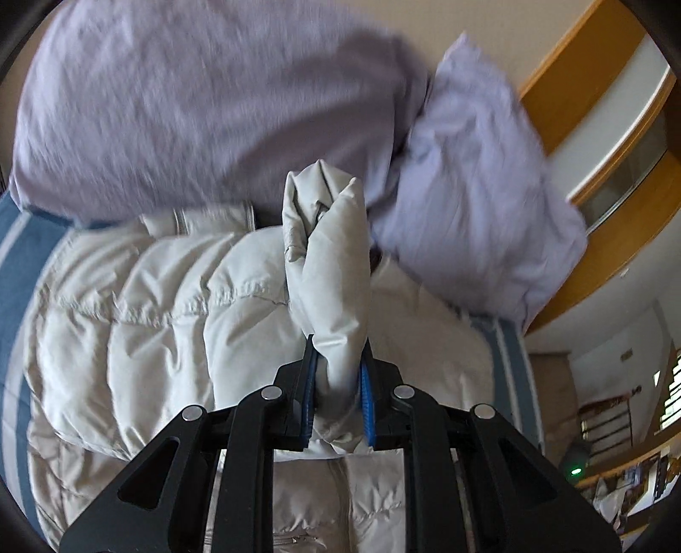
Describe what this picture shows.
A black two-fingered gripper pinches a fold of an off-white quilted jacket lying on a blue striped surface, with lilac pillows behind it and a room with wooden trim in the background.

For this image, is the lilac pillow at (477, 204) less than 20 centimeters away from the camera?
No.

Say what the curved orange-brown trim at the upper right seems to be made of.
Wood

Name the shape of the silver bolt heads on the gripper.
Round

